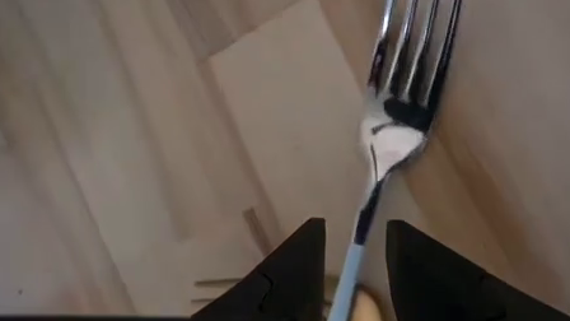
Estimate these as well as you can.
> the camera and the surface at 48,107 less than 220 mm apart?
Yep
> is the camera less than 62 mm away from the orange-handled silver fork near 406,77
Nope
> Which has the lower depth value, the surface at 106,26 or the surface at 276,136?
Comparing the surface at 106,26 with the surface at 276,136, the nearer to the camera is the surface at 276,136.
> I'm trying to figure out if the surface at 15,128 or the surface at 185,122 is closer to the camera. Which?
Between the surface at 185,122 and the surface at 15,128, the nearer to the camera turns out to be the surface at 185,122.
> How far apart are the orange-handled silver fork near 406,77 and the surface at 144,217 in real space, point to point (millimetres)?
A string stretched from the orange-handled silver fork near 406,77 to the surface at 144,217 would measure 106 mm.
